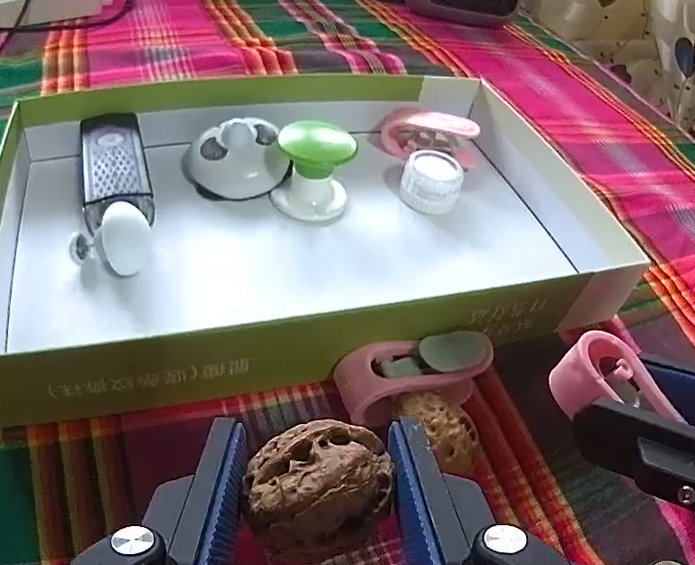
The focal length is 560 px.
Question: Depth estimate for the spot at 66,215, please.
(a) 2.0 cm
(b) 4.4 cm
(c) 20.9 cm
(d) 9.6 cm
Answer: c

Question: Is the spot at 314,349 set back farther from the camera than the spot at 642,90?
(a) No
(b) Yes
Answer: a

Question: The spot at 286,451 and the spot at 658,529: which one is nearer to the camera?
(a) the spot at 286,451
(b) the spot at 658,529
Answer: a

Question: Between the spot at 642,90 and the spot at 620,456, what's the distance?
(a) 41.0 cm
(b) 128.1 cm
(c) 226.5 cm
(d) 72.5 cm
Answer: d

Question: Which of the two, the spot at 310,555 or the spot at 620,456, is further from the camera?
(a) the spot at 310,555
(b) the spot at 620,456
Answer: b

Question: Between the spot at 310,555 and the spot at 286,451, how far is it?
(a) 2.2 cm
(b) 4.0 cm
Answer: a

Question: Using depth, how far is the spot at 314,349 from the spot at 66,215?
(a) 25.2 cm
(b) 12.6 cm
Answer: b

